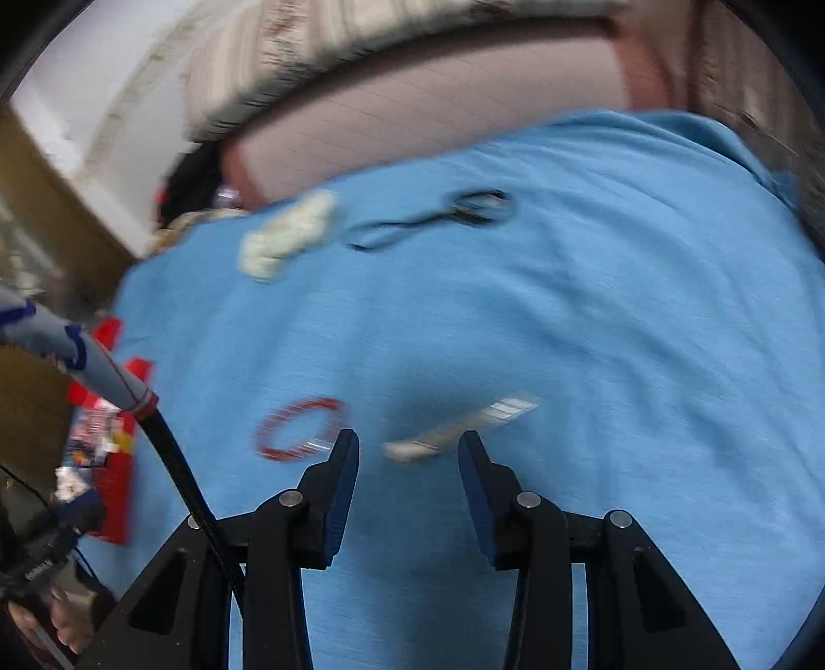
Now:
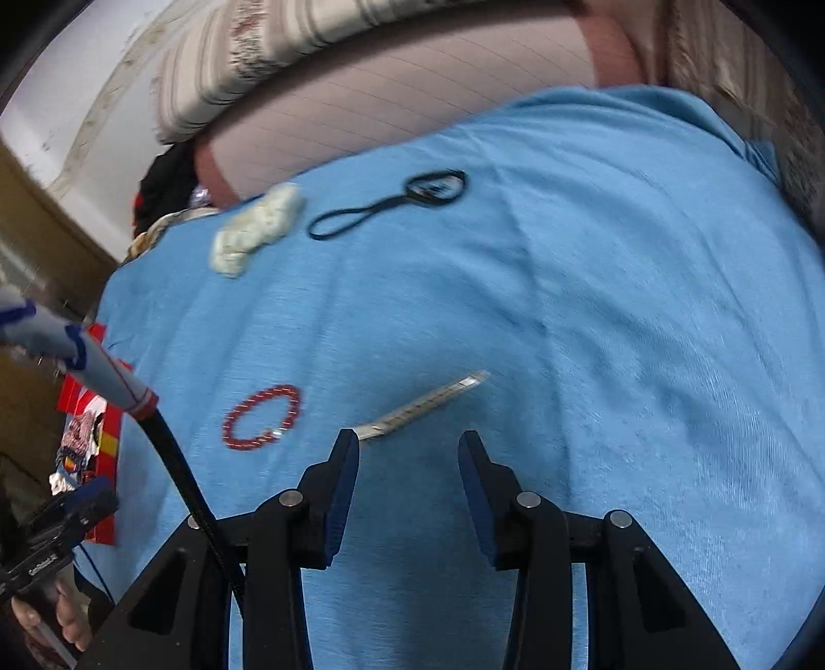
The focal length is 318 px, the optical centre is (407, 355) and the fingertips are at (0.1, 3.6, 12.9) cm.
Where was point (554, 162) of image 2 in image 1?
[590, 186]
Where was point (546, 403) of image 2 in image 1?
[586, 425]
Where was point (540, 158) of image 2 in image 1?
[575, 181]
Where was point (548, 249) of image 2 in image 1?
[590, 276]
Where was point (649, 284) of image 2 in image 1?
[682, 314]
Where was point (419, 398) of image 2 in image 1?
[466, 418]
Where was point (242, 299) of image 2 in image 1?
[275, 305]
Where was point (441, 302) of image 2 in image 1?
[487, 323]
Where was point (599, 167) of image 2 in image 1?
[634, 194]
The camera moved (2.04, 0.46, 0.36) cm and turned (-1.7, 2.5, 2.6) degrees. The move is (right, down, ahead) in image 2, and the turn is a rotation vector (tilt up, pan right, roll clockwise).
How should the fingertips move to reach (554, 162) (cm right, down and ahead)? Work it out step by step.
Match in image 1: (590, 186)
Lens distortion: too large to triangulate
Depth by eye ≈ 21.7 cm
Right of the camera ≈ 12.8 cm
Down from the camera ≈ -16.9 cm
From the fingertips = (right, down, depth) − fingertips = (12.8, -16.9, 21.7) − (0.1, 3.6, 12.9) = (12.7, -20.5, 8.8) cm
If I closed now, would that point be between the fingertips? no
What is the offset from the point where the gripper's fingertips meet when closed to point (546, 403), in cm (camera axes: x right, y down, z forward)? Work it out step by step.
Match in image 1: (586, 425)
Lens distortion: too large to triangulate
Depth by eye ≈ 14.4 cm
Right of the camera ≈ 6.8 cm
Down from the camera ≈ 2.4 cm
From the fingertips = (right, down, depth) − fingertips = (6.8, 2.4, 14.4) − (0.1, 3.6, 12.9) = (6.7, -1.2, 1.5) cm
If I closed now, would that point be between the fingertips? no
